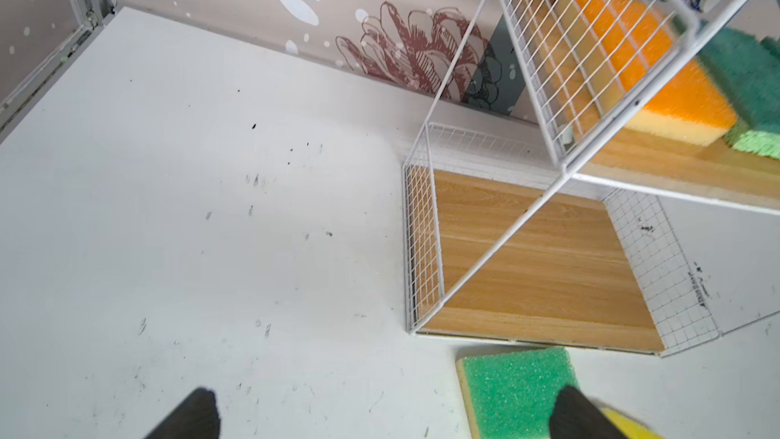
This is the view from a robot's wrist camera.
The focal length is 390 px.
If this photo were placed immediately to the right of another photo, would the orange sponge at (690, 115) be closer to the join than to this photo's outer edge?
Answer:
no
Suppose the picture were reflected as in a mirror. Where would the gripper sit relative to the orange sponge at (690, 115), right or left?
Answer:
right
To tow the dark green rectangular scouring sponge at (511, 385) toward the nearer side edge of the picture, do you pull it left?
Answer:
no
From which side should air be blown at the dark green rectangular scouring sponge at (511, 385) to move it away from the photo's middle, right or left?
Answer:
left
If pixels are streamed from the bottom row upward, does the dark green rectangular scouring sponge at (511, 385) arrive before the orange sponge at (690, 115)?
Answer:
yes
